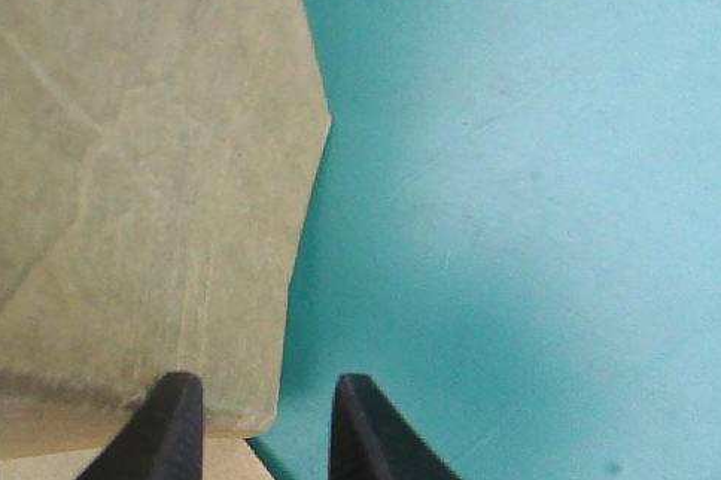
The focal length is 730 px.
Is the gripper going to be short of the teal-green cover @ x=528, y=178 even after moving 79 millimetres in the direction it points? Yes.
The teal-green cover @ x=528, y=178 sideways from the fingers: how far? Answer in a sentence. The left/right displacement of the teal-green cover @ x=528, y=178 relative to the tool tip is 81 millimetres to the right.
